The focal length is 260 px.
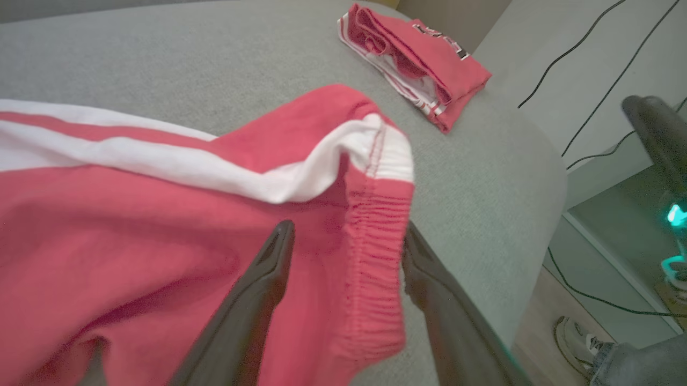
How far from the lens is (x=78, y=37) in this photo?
0.638ft

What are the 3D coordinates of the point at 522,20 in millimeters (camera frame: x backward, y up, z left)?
(-736, 542, -523)

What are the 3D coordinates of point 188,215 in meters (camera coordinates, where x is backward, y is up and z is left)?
(-0.117, -0.005, 0.070)

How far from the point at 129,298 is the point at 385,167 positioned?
0.399 ft

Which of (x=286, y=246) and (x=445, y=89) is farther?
(x=445, y=89)

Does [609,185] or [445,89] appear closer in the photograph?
[445,89]

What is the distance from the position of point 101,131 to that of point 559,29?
1.00 m

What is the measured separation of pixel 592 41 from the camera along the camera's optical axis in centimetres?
62.4

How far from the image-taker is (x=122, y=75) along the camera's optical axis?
183 millimetres

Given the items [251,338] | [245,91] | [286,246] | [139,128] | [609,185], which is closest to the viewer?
[251,338]

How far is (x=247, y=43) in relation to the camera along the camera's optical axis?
0.25 meters

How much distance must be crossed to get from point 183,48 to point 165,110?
0.271 feet

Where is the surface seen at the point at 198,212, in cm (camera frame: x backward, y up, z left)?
(-11.8, -0.3, 6.6)

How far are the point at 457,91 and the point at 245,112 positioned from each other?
0.23 metres

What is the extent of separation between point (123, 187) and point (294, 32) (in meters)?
0.27

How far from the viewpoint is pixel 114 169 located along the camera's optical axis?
0.12 metres

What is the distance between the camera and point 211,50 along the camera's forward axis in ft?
0.75

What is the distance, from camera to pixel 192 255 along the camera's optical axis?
12.6 cm

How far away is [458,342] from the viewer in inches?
2.42

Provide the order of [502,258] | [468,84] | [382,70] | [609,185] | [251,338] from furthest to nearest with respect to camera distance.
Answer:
[609,185]
[468,84]
[382,70]
[502,258]
[251,338]

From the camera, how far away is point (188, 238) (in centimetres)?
12.4

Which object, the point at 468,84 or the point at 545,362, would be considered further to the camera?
the point at 545,362

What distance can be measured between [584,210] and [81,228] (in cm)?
98.3
